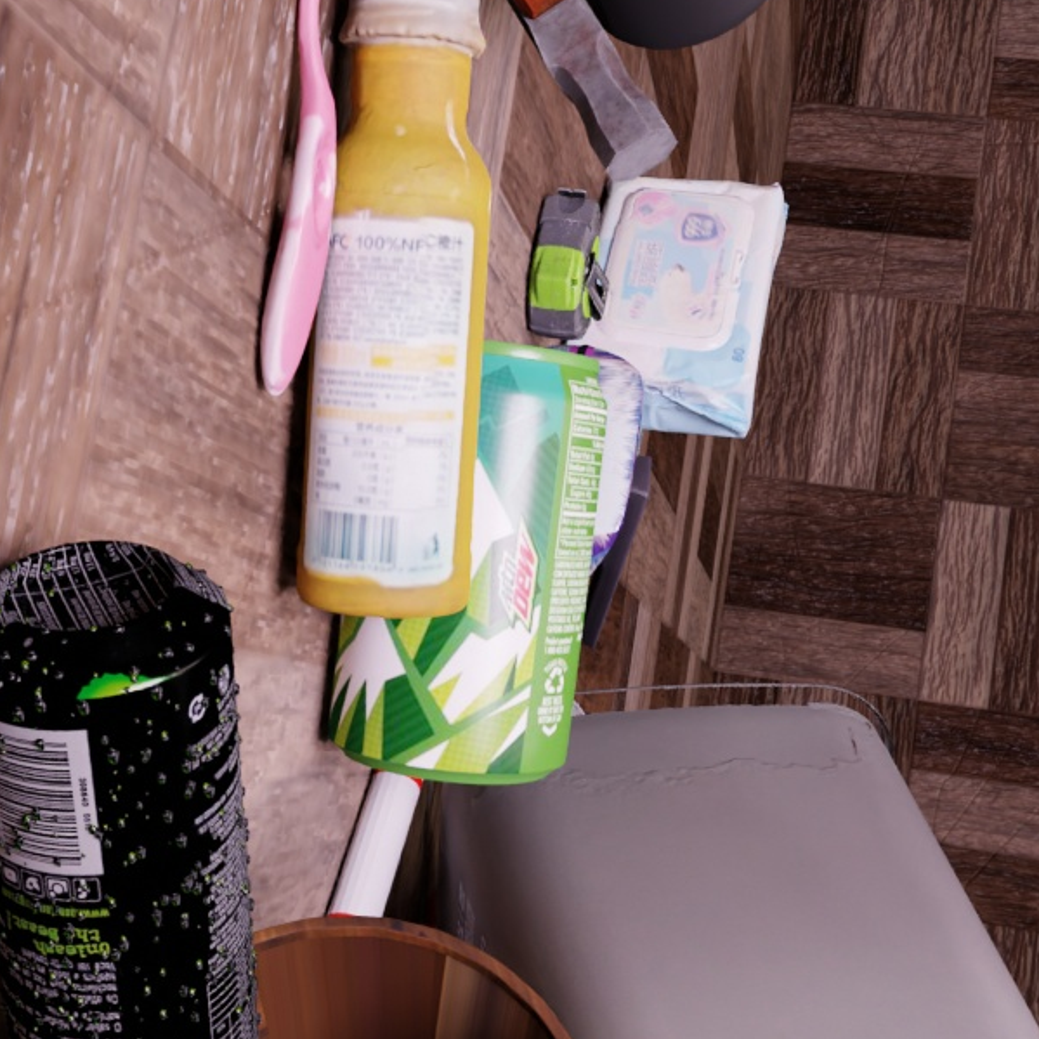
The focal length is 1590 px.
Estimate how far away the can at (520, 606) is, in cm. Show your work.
Edge pixels: (504, 343), (445, 783)
Actual size ≈ 15.3 cm
Size in the image = √((504 - 445)² + (783 - 343)²) = 444 px
Distance from the camera = focal length × actual size / size in the image = 1590 × 15.3 / 444 = 54.8 cm
